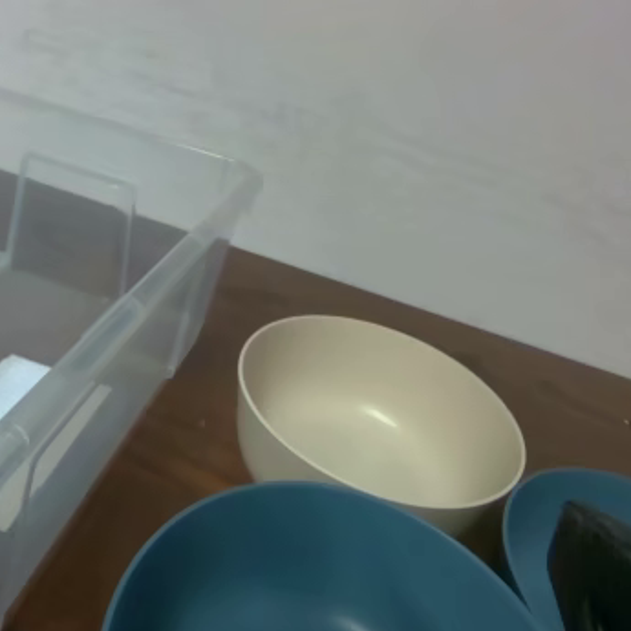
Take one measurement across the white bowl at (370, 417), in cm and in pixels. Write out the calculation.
Physical size ≈ 16.3 cm
Opposite edges: (240, 381), (524, 460)
Size in the image = √((524 − 240)² + (460 − 381)²) = 295 px
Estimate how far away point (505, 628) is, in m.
0.234
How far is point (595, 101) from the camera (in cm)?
49.3
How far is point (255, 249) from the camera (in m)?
0.629
